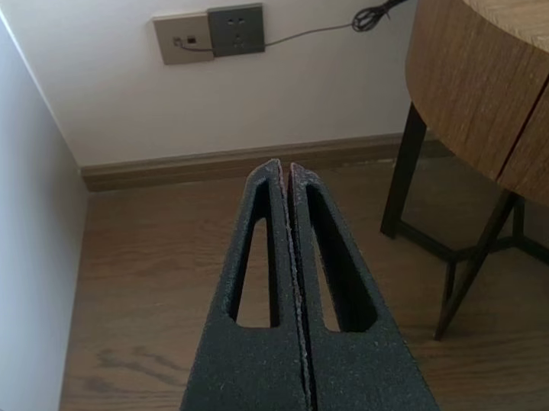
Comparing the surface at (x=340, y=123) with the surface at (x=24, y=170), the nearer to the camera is the surface at (x=24, y=170).
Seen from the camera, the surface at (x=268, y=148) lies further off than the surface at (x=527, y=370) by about 22.7 cm.
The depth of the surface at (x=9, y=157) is 72.7 cm.
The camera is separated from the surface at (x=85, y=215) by 106.6 cm.
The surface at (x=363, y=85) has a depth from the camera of 93.6 cm.
